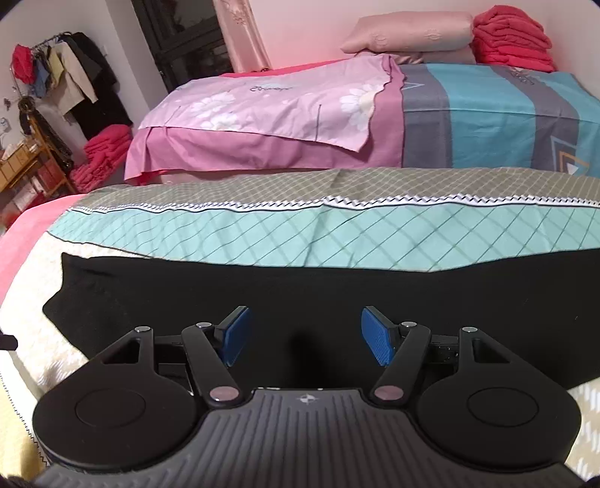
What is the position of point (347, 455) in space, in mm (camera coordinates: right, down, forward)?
(7, 37, 39)

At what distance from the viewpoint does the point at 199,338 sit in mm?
84

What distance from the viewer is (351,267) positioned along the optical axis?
235 mm

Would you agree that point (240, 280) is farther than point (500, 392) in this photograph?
Yes

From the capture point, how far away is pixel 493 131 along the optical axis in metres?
0.543

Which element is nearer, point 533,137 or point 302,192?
point 302,192

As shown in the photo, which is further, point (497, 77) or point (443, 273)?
point (497, 77)

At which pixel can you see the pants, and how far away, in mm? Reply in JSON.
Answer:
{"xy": [300, 285], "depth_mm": 237}

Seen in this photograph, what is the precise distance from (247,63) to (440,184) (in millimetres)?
1370

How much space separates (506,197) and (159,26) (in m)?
2.157

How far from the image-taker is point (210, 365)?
6.7 centimetres

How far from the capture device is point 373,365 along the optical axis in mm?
175

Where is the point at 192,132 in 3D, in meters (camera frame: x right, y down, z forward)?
(-0.371, -0.359, 0.816)

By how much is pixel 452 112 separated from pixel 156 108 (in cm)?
109.0

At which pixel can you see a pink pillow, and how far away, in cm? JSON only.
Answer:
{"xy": [408, 32], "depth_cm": 67.5}

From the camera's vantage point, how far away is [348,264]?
0.799 feet

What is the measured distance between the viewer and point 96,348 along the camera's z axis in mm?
245

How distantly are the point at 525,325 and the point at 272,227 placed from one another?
0.260 metres

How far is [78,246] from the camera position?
0.404m

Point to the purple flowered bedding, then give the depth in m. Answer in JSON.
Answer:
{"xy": [262, 112], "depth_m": 0.737}
